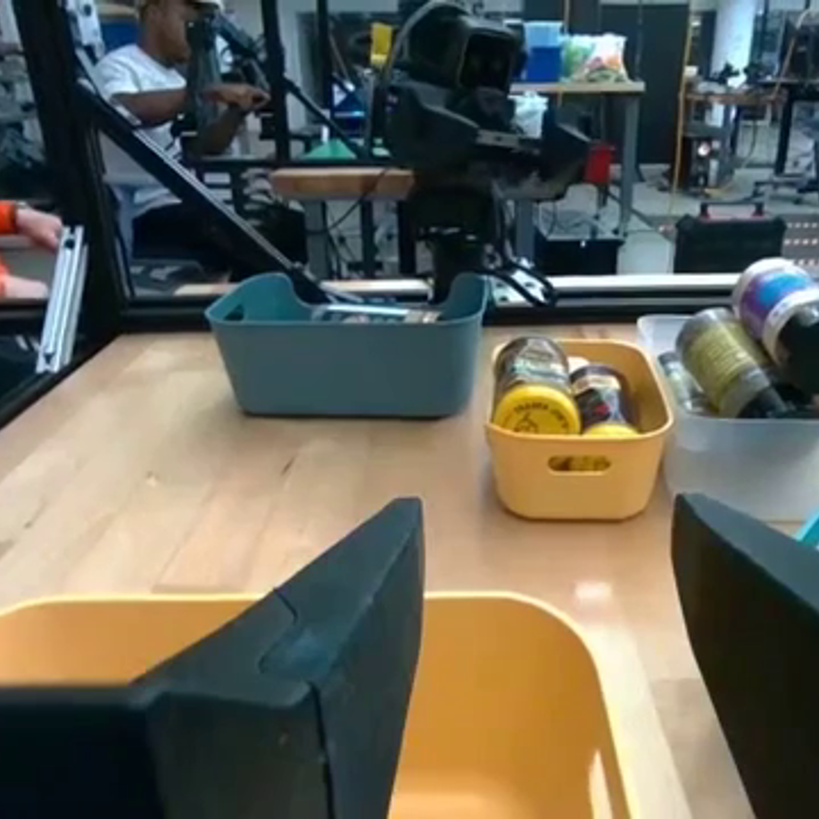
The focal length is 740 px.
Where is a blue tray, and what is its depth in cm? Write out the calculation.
Location: (308, 367)
Edge pixels: (219, 344), (478, 347)
Apparent size = sqrt((478 - 219)^2 + (347 - 344)^2) = 259 px
Actual size: about 19.0 cm
Depth = focal length * actual size / apparent size = 740 * 19.0 / 259 = 54.3 cm
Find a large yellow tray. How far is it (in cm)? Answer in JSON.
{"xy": [510, 738], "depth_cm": 26.2}
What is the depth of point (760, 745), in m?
0.080
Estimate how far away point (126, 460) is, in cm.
50.2
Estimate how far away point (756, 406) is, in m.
0.414
